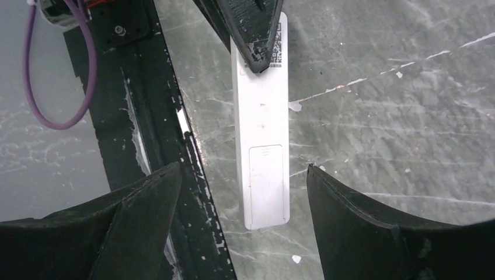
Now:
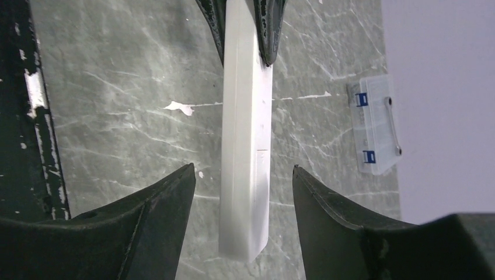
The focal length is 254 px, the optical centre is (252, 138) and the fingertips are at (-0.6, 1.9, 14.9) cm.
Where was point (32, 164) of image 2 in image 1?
[188, 170]
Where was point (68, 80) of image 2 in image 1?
[198, 108]
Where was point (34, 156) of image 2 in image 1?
[188, 165]
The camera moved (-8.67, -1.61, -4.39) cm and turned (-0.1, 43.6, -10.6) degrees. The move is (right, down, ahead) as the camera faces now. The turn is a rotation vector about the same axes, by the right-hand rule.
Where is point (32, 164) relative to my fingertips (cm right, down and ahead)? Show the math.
Same point in image 1: (188, 170)
Lens distortion: small
Without the rotation = (188, 170) rotated by (0.1, -43.6, 10.6) degrees = (-161, 144)
Shift in x = -161 − 32 = -193 px
Pixels from centre = -161 − 252 = -413 px
Depth = (focal length × move right − pixels from centre × move ahead) ÷ shift = (254 × (-8.67) − (-413) × (-4.39)) ÷ (-193) = (-2202.18 − 1813.07) ÷ (-193) = -4015.25 ÷ (-193) = 20.8 cm
Right of the camera ≈ -18.2 cm
Down from the camera ≈ 2.1 cm
From the fingertips = (right, down, depth) − fingertips = (-18.2, 2.1, 20.8) − (-0.6, 1.9, 14.9) = (-17.6, 0.2, 5.9) cm
Would the fingertips close on that exact spot? no
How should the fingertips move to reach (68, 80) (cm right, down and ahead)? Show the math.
Same point in image 1: (198, 108)
Lens distortion: small
Without the rotation = (198, 108) rotated by (0.1, -43.6, 10.6) degrees = (-101, 43)
Shift in x = -101 − 68 = -169 px
Pixels from centre = -101 − 252 = -353 px
Depth = (focal length × move right − pixels from centre × move ahead) ÷ shift = (254 × (-8.67) − (-353) × (-4.39)) ÷ (-169) = (-2202.18 − 1549.67) ÷ (-169) = -3751.85 ÷ (-169) = 22.2 cm
Right of the camera ≈ -16.3 cm
Down from the camera ≈ -5.2 cm
From the fingertips = (right, down, depth) − fingertips = (-16.3, -5.2, 22.2) − (-0.6, 1.9, 14.9) = (-15.7, -7.1, 7.3) cm
Would the fingertips close on that exact spot? no
